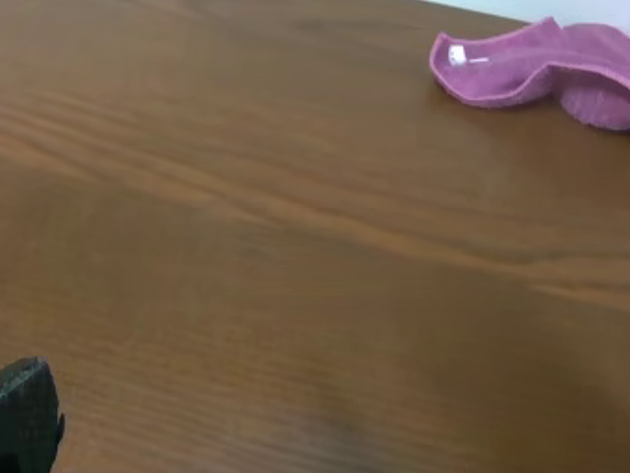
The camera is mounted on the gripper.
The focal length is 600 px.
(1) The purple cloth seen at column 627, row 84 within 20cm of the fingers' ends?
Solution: No
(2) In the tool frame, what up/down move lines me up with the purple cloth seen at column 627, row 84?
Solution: Down 3.5cm
